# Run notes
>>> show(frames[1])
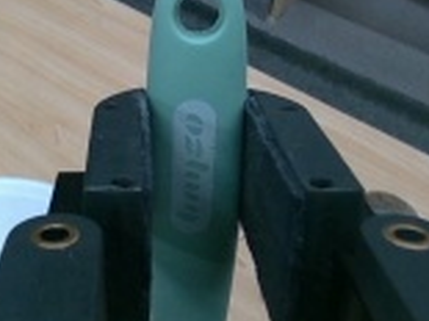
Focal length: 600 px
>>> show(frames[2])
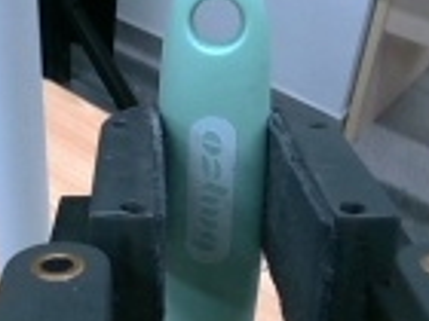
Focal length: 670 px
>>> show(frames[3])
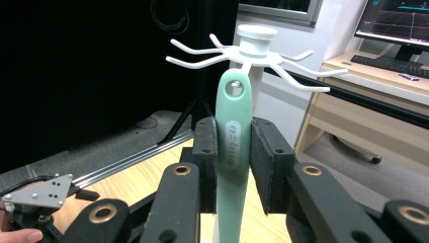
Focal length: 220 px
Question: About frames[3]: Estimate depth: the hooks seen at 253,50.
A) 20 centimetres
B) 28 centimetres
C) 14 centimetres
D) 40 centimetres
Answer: C

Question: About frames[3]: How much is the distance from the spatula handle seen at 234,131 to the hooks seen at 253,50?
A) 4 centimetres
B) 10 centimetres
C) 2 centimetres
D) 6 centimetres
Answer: D

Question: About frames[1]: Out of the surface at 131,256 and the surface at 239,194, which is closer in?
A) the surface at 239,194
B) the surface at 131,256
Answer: B

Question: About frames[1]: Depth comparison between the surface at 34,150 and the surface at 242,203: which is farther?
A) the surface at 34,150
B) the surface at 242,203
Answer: A

